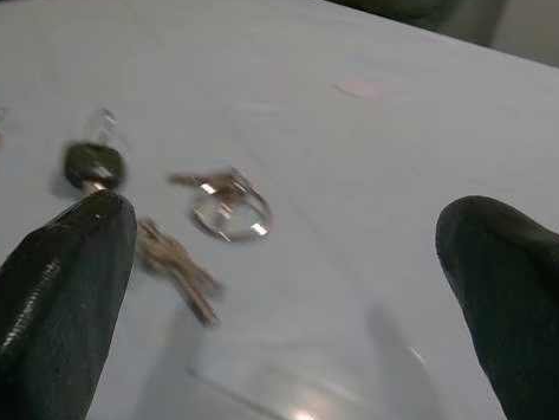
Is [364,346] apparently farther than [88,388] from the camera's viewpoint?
Yes

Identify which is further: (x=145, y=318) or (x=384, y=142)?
(x=384, y=142)

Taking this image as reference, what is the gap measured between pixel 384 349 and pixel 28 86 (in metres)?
0.293

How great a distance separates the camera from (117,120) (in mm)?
309

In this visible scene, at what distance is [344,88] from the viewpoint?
452 millimetres

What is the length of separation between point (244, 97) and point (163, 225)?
185mm

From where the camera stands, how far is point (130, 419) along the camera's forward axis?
0.499ft

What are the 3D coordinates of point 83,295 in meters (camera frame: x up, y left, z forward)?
(-0.013, 0.030, 0.071)

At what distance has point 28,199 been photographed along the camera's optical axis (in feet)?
0.748

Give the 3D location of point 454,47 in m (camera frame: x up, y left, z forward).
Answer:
(0.242, -0.260, 0.717)

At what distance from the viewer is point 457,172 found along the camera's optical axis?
0.346 meters

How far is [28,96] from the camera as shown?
0.313m

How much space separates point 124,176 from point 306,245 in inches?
4.04

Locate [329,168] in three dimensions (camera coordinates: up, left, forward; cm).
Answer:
(2.7, -3.1, 31.0)

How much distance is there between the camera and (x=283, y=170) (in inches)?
11.67

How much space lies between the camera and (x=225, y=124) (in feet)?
1.101

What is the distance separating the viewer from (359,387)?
0.179 meters

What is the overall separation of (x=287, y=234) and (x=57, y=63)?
0.856 ft

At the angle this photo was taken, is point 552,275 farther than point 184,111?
No

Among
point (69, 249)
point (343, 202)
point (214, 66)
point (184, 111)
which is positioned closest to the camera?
point (69, 249)

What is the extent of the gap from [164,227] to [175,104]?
149 mm

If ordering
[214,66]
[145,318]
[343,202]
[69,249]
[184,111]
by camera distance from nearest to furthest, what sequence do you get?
[69,249] < [145,318] < [343,202] < [184,111] < [214,66]

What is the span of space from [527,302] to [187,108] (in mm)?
305
